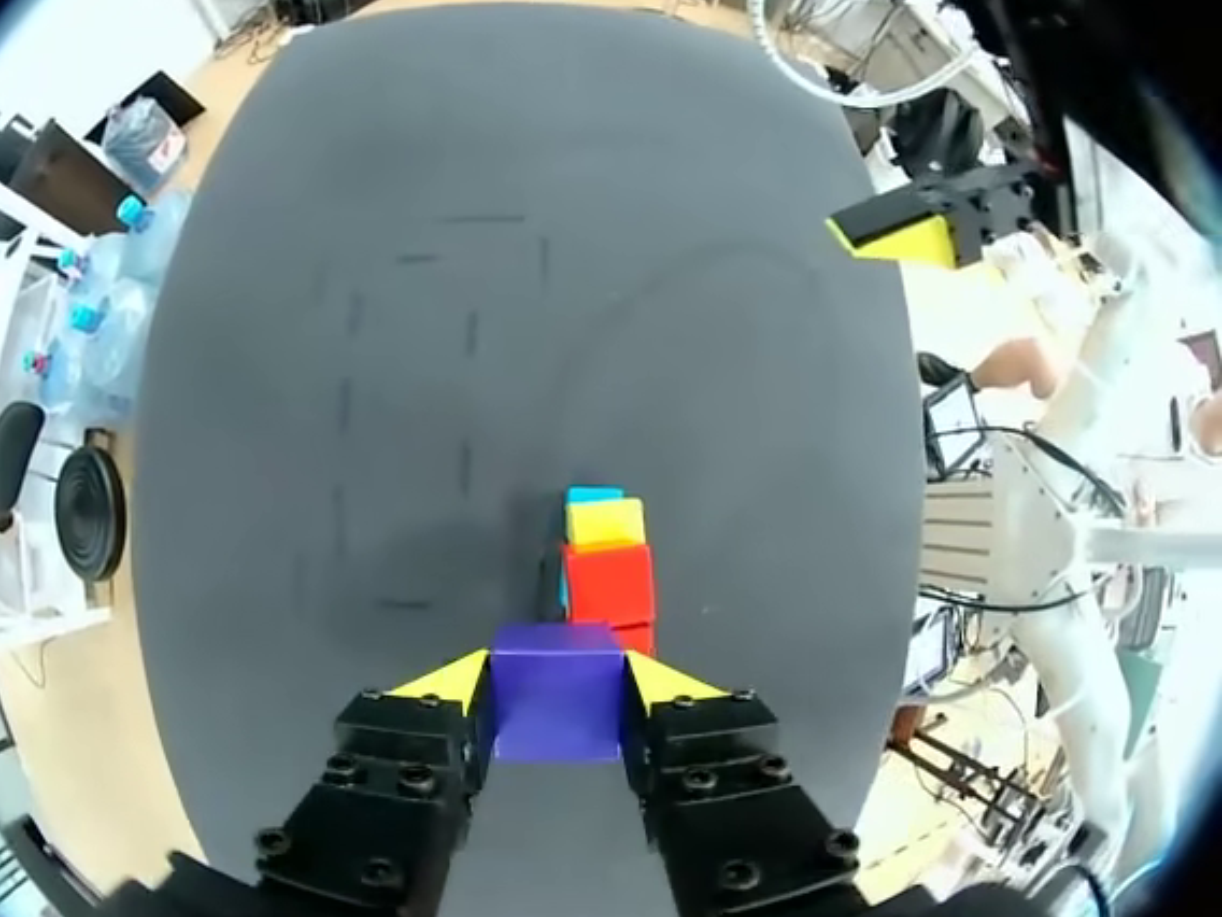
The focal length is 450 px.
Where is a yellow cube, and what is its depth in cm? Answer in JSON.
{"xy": [603, 524], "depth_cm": 19.4}
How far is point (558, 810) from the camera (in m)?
0.275
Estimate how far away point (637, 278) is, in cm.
29.0
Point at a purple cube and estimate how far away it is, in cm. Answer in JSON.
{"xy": [556, 670], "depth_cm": 9.9}
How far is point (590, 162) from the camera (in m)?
0.291
